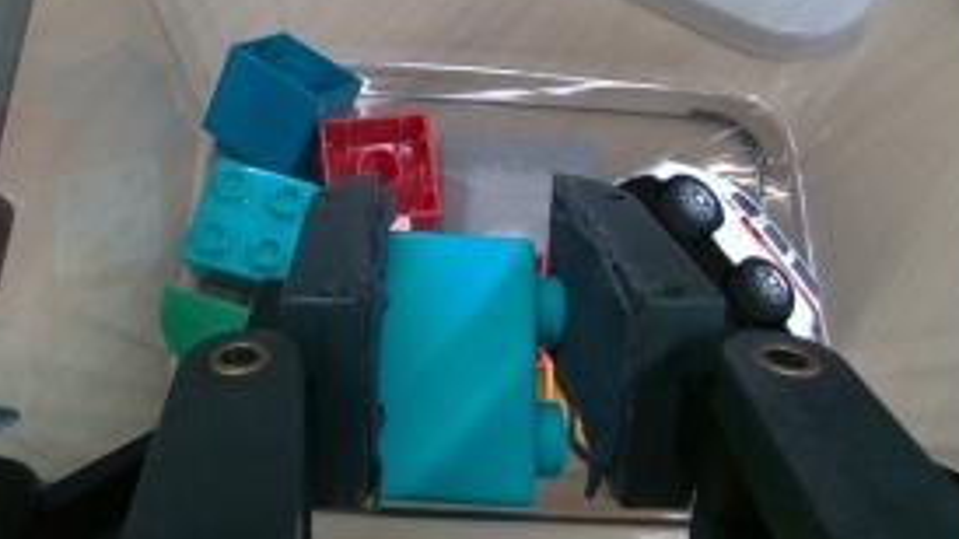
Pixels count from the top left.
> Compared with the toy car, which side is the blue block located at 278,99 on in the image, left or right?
Left.
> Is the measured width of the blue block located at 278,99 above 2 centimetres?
Yes.
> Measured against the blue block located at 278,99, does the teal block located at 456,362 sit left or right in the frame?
Right.
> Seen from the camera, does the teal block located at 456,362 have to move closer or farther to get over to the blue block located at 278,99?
Farther.
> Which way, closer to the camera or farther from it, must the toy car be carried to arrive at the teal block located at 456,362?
Closer.
